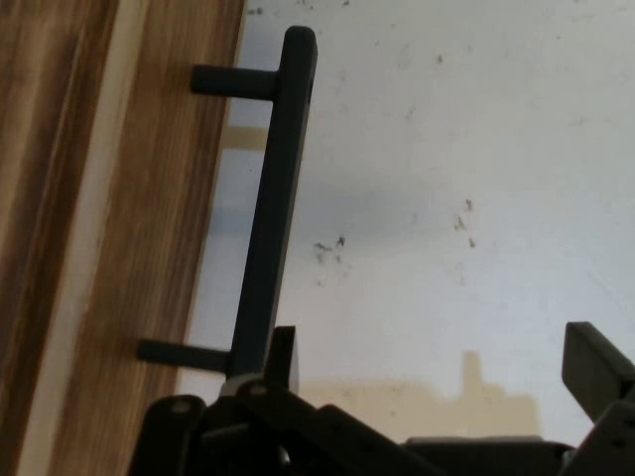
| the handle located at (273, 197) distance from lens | 263 mm |
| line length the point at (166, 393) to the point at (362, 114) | 182 mm |
